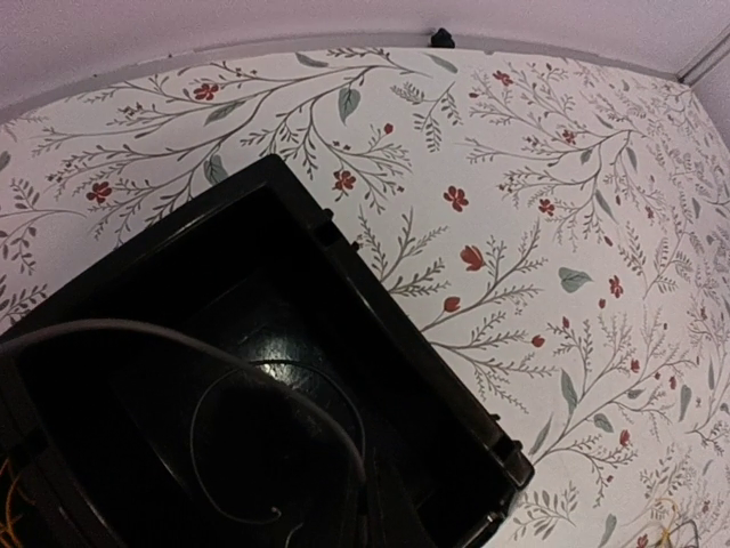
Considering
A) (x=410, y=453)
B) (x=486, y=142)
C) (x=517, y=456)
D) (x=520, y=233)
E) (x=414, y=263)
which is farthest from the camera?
(x=486, y=142)

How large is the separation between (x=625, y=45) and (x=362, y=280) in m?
0.540

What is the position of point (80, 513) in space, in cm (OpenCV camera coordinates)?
(-7.9, 6.8, 7.4)

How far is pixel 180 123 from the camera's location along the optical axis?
209 millimetres

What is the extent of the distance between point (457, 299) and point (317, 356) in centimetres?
8.5

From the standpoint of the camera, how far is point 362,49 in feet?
0.860

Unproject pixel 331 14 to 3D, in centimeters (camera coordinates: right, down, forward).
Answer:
(-2.4, -20.2, 26.4)

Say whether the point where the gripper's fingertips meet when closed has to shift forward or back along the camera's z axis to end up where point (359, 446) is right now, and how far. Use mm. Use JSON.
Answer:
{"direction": "forward", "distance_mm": 76}

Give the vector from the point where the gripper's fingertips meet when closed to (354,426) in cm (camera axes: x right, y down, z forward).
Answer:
(-0.4, 2.2, 7.9)

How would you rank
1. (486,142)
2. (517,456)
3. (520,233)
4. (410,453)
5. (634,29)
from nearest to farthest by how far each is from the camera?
(517,456), (410,453), (520,233), (486,142), (634,29)

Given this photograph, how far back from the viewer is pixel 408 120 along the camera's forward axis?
0.247 metres

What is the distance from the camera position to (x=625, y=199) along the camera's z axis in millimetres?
282

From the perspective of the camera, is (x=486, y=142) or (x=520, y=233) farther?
(x=486, y=142)

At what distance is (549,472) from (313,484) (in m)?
0.138

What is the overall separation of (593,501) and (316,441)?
0.186 metres

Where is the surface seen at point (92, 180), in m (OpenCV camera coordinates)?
(-0.155, -0.051, 0.184)

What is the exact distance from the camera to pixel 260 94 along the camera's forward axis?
0.228 metres

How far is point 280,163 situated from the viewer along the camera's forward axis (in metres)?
0.124

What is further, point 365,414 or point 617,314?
point 617,314

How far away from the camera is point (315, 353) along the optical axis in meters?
0.179

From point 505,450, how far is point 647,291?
237mm

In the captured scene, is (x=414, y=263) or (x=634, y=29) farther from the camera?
(x=634, y=29)

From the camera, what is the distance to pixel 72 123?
0.628ft

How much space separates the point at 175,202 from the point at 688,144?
572 mm

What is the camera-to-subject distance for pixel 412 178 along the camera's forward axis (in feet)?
0.759

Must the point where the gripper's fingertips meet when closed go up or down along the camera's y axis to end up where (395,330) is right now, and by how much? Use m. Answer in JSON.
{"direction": "up", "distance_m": 0.033}

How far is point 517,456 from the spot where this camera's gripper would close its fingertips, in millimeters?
54
